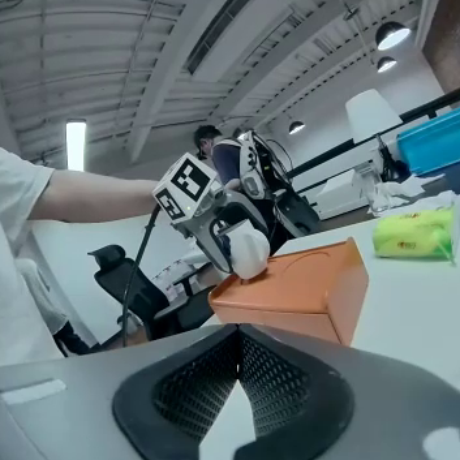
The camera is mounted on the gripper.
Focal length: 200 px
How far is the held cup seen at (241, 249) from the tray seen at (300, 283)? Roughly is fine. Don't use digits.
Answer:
Four inches.
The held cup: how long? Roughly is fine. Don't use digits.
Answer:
Four inches.
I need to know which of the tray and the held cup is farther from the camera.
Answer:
The held cup.
